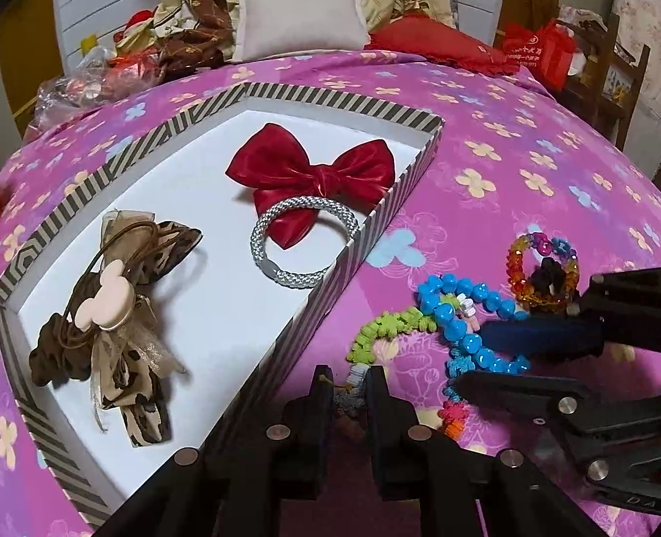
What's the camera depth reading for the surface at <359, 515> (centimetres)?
8.9 centimeters.
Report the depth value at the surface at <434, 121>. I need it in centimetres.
22.4 centimeters.
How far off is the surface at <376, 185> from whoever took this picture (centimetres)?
18.3 centimeters.
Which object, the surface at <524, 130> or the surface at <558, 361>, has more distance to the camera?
The surface at <524, 130>.
